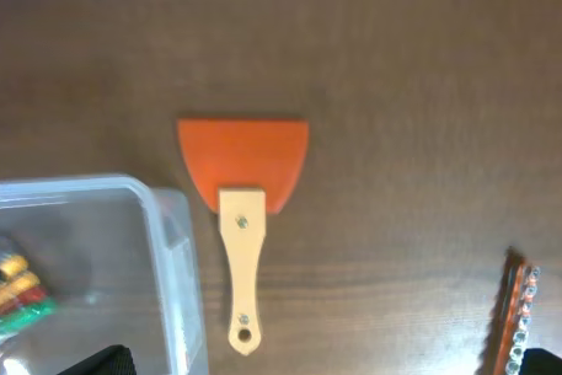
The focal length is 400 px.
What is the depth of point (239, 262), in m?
0.32
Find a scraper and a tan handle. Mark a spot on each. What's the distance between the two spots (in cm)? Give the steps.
Scraper: at (245, 154), depth ≈ 31.3 cm
Tan handle: at (242, 202), depth ≈ 31.3 cm
Offset in the image plane ≈ 3.8 cm
Depth offset = 31.3 − 31.3 = 0.0 cm
Total distance = √(offset in the image plane² + depth offset²) = √(3.8² + 0.0²) = 3.8 cm
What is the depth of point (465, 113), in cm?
31.6
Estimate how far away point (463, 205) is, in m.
0.32
